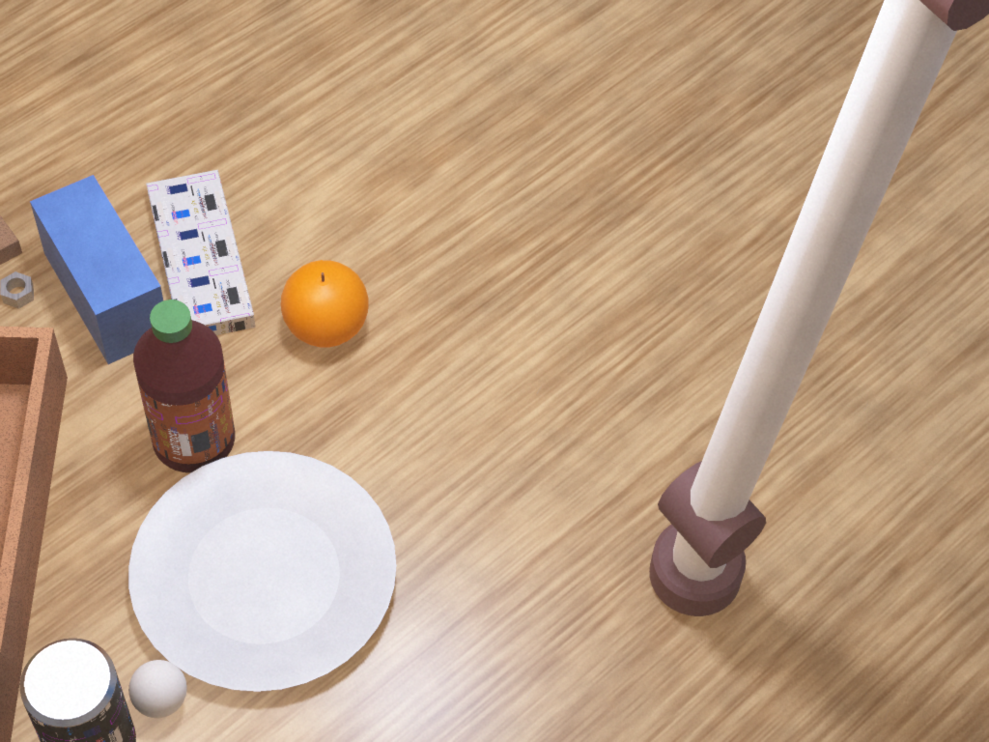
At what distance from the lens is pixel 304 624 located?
1.494 metres

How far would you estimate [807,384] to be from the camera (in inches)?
64.24

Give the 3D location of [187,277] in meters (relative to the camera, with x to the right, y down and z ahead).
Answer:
(-0.260, -0.079, 1.643)

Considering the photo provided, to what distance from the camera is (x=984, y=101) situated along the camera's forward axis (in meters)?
1.804

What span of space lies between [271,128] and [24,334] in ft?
1.104

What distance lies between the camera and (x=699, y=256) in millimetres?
1699

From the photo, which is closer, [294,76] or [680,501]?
[680,501]

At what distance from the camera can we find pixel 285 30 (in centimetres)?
182.2

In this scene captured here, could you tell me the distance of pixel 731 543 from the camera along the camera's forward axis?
55.96 inches

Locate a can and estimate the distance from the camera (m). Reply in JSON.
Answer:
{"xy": [75, 695], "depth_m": 1.332}

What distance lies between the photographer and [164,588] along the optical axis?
4.917ft

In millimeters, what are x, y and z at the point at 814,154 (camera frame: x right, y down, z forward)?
(292, -198, 1764)

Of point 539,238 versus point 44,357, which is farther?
point 539,238

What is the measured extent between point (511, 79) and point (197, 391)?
1.639 ft

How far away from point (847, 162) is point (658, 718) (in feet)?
1.734

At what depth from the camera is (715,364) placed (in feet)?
5.377

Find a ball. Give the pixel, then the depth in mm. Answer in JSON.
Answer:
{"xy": [157, 689], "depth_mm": 1422}

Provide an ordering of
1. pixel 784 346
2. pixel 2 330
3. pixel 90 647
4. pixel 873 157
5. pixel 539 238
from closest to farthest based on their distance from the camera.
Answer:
pixel 873 157 < pixel 784 346 < pixel 90 647 < pixel 2 330 < pixel 539 238

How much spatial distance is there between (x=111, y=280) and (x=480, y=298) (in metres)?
0.314
